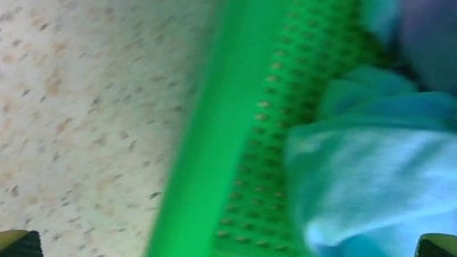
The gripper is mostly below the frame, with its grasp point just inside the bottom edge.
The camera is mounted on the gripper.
Question: how far from the light blue shirt @ <412, 189> are the gripper tips right now
Answer: Looks like 3.5in.

